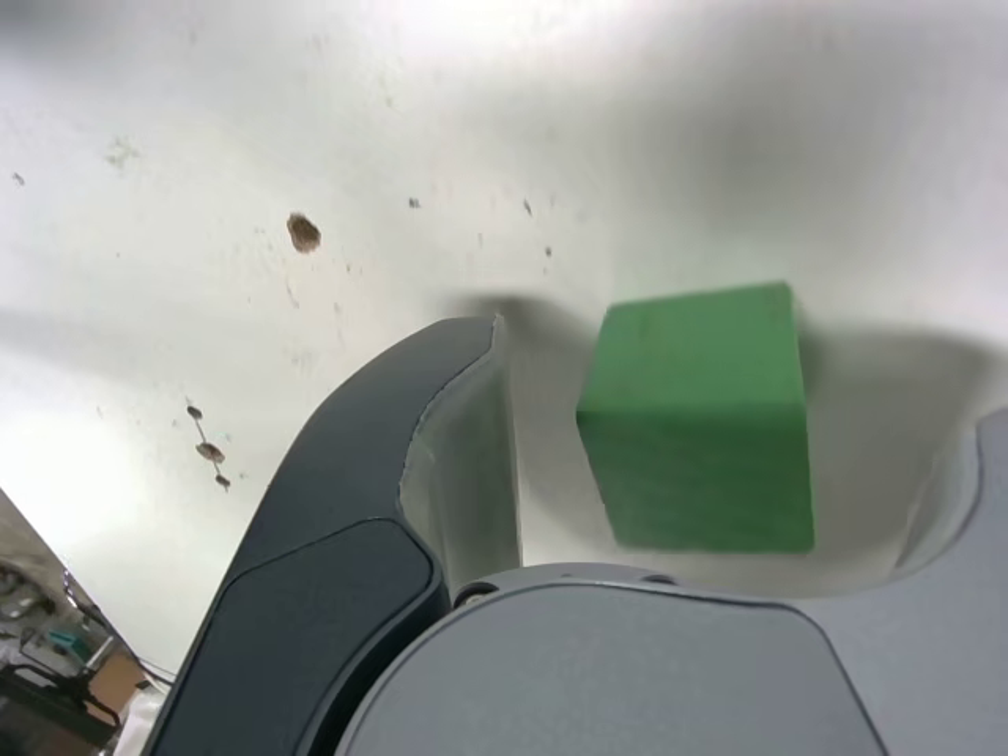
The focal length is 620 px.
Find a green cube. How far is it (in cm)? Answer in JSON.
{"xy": [690, 410], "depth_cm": 10.8}
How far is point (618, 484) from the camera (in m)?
0.123
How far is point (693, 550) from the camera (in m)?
0.128
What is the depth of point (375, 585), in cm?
6.8
